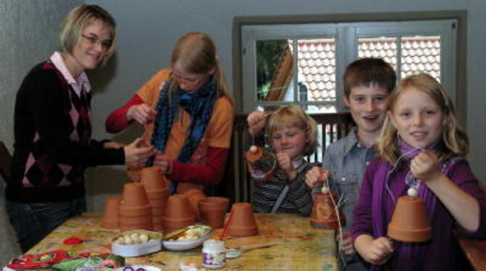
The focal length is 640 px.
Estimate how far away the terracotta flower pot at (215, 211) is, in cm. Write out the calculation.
Endpoints: (213, 196), (213, 228)
True size ≈ 10.8 cm
Size in the image = 228 − 196 = 32 px
Distance = focal length × true size ÷ size in the image = 640 × 10.8 ÷ 32 = 216.0 cm
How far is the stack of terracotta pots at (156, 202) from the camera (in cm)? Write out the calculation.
Endpoints: (145, 167), (162, 231)
True size ≈ 21.9 cm
Size in the image = √((162 − 145)² + (231 − 167)²) = 66 px
Distance = focal length × true size ÷ size in the image = 640 × 21.9 ÷ 66 = 212.4 cm
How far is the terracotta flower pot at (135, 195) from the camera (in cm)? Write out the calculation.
Endpoints: (122, 201), (148, 201)
True size ≈ 8.4 cm
Size in the image = 148 − 122 = 26 px
Distance = focal length × true size ÷ size in the image = 640 × 8.4 ÷ 26 = 206.8 cm
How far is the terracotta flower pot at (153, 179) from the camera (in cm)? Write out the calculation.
Endpoints: (140, 180), (166, 180)
True size ≈ 8.8 cm
Size in the image = 166 − 140 = 26 px
Distance = focal length × true size ÷ size in the image = 640 × 8.8 ÷ 26 = 216.6 cm
